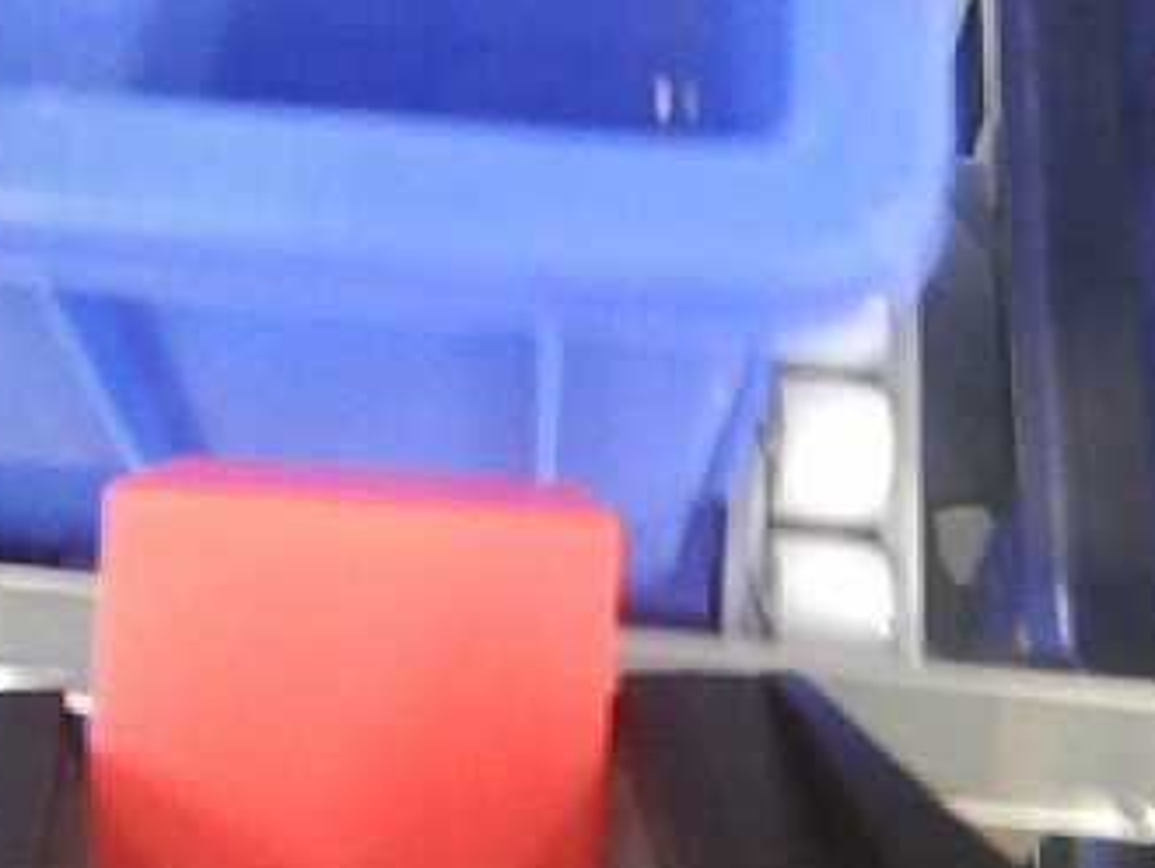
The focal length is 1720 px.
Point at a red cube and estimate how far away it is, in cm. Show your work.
Position in the image: (351, 743)
Opposite edges: (89, 733), (610, 768)
Apparent size = √((610 − 89)² + (768 − 733)²) = 522 px
True size ≈ 3.3 cm
Depth = focal length × true size ÷ apparent size = 1720 × 3.3 ÷ 522 = 10.9 cm
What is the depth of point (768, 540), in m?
0.37
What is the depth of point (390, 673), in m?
0.11
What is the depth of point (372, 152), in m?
0.20
